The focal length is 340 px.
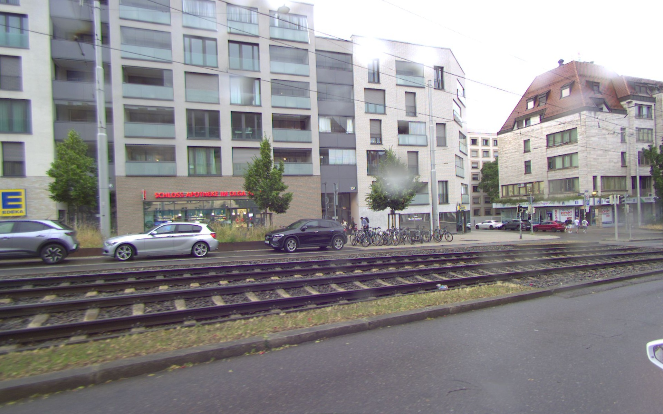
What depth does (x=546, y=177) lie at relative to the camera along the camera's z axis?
4876cm

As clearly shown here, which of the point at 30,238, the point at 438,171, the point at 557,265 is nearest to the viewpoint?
the point at 557,265

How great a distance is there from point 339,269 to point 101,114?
1441 centimetres

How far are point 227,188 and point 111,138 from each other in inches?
354

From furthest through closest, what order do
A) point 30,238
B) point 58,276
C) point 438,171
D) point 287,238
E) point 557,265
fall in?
point 438,171 → point 287,238 → point 30,238 → point 557,265 → point 58,276

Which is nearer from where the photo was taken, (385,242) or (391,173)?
(385,242)

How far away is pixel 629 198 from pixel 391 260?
51.2m

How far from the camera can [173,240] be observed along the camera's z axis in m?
13.7

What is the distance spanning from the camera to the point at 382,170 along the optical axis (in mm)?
24830

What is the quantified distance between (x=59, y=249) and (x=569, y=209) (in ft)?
176

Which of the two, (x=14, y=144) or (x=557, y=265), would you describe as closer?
(x=557, y=265)

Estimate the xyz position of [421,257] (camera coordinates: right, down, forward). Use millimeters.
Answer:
(3020, 1598, 11680)

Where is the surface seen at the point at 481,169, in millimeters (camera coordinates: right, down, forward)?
(34163, -8888, 78483)

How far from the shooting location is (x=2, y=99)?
76.5ft

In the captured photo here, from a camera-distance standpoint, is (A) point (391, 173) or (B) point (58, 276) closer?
(B) point (58, 276)

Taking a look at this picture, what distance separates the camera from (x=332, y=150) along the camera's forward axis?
31423 mm

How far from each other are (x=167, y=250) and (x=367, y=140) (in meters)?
22.6

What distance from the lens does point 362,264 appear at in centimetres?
1042

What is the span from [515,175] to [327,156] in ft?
120

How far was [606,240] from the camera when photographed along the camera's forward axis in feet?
70.4

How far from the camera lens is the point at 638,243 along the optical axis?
19.5m

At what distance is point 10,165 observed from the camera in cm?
2339

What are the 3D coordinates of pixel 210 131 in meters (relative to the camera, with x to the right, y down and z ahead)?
(-10.09, -6.10, 27.69)
